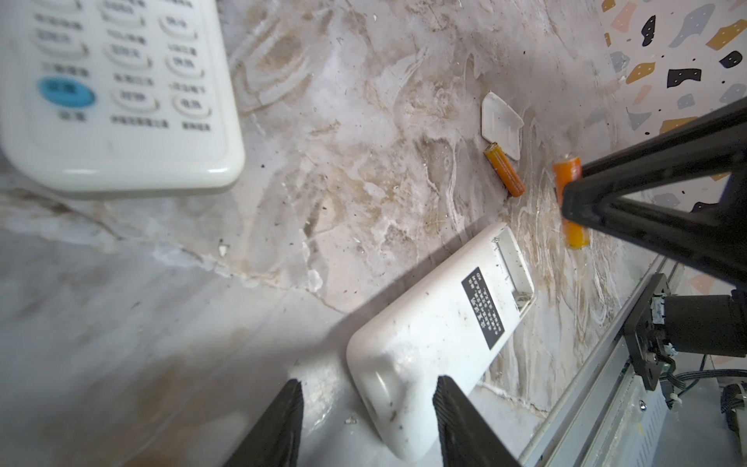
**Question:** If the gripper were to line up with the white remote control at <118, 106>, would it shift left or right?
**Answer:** Left.

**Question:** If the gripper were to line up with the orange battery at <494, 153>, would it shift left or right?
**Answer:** Right.

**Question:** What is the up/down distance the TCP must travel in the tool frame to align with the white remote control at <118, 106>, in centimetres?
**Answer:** 8.7 cm up.

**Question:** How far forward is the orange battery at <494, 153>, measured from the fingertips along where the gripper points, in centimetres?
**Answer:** 13.7 cm.

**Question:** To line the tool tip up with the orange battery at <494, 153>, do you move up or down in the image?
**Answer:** Up.

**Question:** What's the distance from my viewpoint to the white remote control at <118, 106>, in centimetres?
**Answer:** 6.7 cm.

